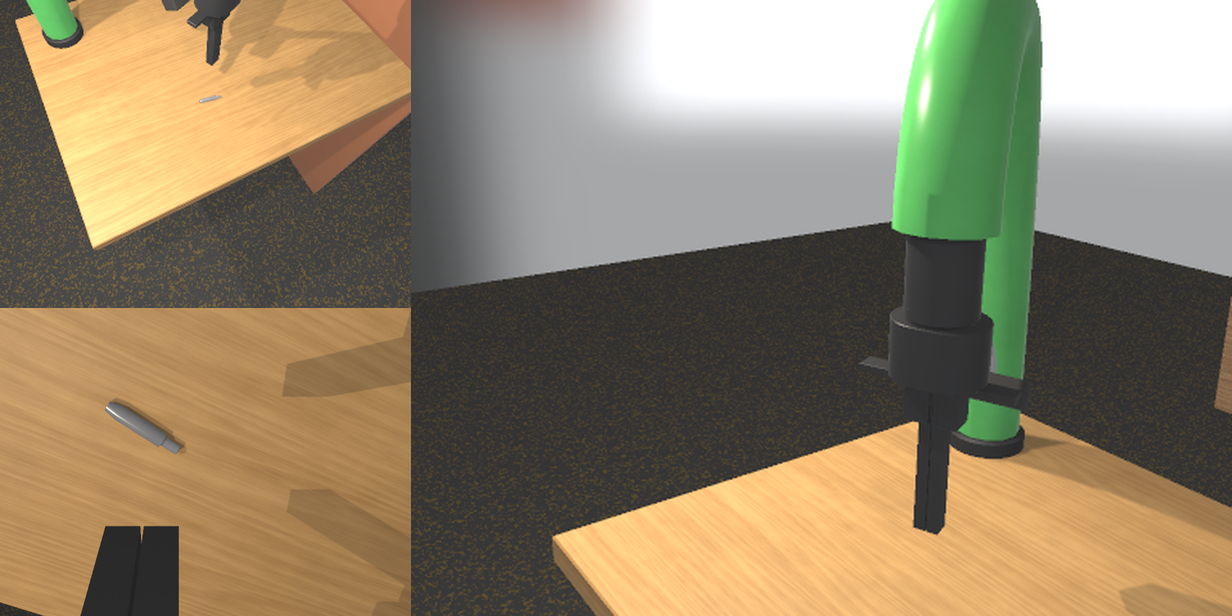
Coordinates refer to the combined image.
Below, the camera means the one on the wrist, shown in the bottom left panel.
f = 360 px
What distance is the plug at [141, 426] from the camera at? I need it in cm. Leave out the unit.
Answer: 19.1
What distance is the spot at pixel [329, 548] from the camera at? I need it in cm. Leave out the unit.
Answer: 24.7
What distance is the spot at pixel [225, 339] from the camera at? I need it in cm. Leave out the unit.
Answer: 18.1
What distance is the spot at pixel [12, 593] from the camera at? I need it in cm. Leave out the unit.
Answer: 25.4
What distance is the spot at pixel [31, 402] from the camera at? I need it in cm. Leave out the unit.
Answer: 19.0
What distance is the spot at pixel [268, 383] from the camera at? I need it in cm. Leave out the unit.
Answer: 19.2
